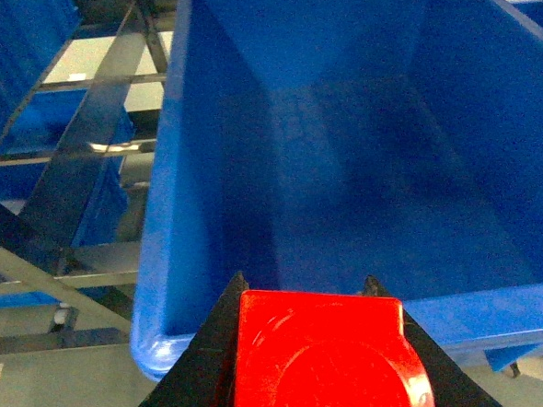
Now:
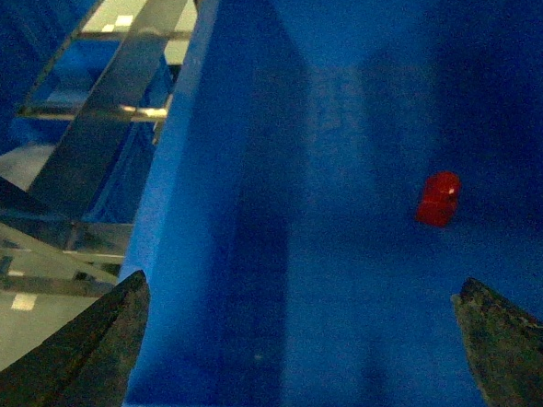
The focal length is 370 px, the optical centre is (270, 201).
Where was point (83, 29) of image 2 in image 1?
[45, 81]
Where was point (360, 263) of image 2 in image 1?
[340, 244]
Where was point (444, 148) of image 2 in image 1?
[394, 142]
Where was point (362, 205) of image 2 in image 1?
[332, 197]
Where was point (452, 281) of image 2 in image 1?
[420, 246]
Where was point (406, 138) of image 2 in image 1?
[360, 138]
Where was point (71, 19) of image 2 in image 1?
[34, 72]
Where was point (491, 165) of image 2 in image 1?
[435, 151]
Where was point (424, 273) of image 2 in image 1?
[396, 243]
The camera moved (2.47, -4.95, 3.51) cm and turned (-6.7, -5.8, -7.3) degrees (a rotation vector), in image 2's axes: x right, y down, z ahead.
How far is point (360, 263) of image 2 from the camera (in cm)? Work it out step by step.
Match in image 1: (340, 244)
Lens distortion: small
Corrected for the turn = (340, 244) rotated by (6.7, 5.8, 7.3) degrees = (375, 212)
Disparity in y = 212 − 263 = -51 px
Pixels from centre = 212 − 201 = 11 px
Depth = (focal length × move down − pixels from centre × move ahead) ÷ disparity = (370 × (-4.95) − 11 × 3.51) ÷ (-51) = (-1831.5 − 38.61) ÷ (-51) = -1870.11 ÷ (-51) = 36.7 cm
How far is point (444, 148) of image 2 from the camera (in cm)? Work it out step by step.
Match in image 1: (394, 142)
Lens distortion: small
Corrected for the turn = (394, 142) rotated by (6.7, 5.8, 7.3) degrees = (451, 113)
Disparity in y = 113 − 148 = -35 px
Pixels from centre = 113 − 201 = -88 px
Depth = (focal length × move down − pixels from centre × move ahead) ÷ disparity = (370 × (-4.95) − (-88) × 3.51) ÷ (-35) = (-1831.5 − (-308.88)) ÷ (-35) = -1522.62 ÷ (-35) = 43.5 cm
